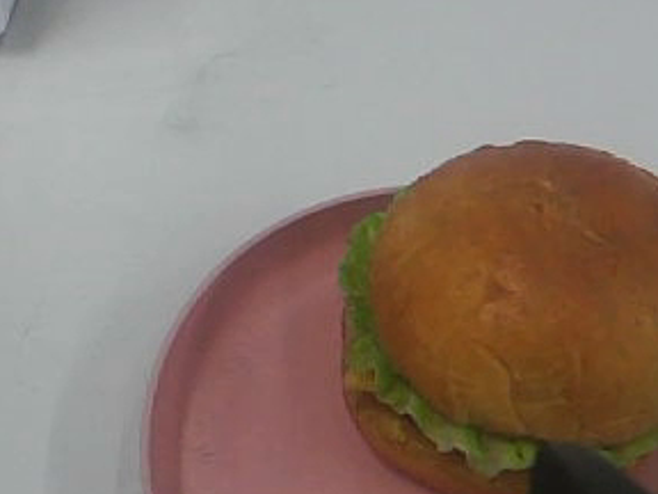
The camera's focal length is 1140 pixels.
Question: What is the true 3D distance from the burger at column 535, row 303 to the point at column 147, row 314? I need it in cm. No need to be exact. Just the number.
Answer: 18

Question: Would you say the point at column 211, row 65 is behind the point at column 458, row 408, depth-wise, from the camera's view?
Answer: yes

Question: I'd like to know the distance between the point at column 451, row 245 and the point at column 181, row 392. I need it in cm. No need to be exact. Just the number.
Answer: 12

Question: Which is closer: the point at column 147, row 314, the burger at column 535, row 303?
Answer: burger at column 535, row 303

